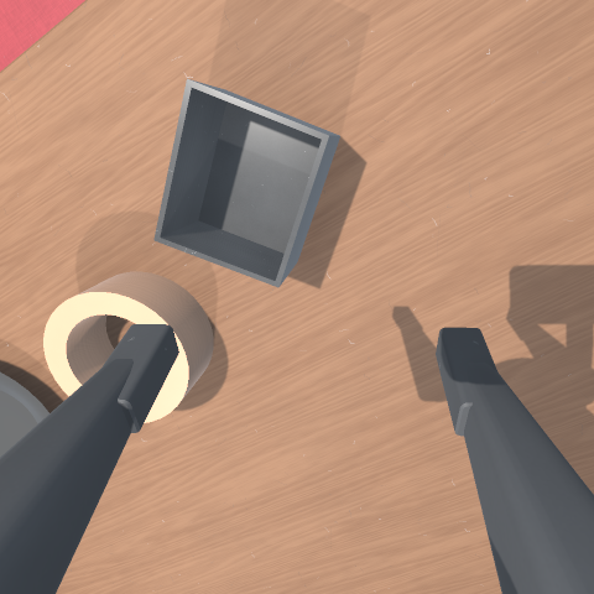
How far does the bin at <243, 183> sit to either side of the jaws? I need it in inches. Reply in plain English. -> Centering the tool tip on the bin calls for a sideways translation of 2.6 inches left.
How far forward along the gripper's pointing direction does the roll of tape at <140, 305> sit relative to the gripper's fingertips? I need it in inches. Reply in plain English. -> Along the gripper's pointing direction, the roll of tape lies ahead of the fingertips by 6.3 inches.
Align with the roll of tape: left or right? Reply in plain English. -> To reach the roll of tape, the hand has to go left.
Moving forward 20 inches along where it's aimed, does the hand stay short of the bin? -> No
Estimate the straight-line distance from the gripper tips to the spot at <332, 402>. I need it in inches. Reply in plain English. -> Straight-line range from the fingertips to the spot at <332, 402>: 10.8 inches.
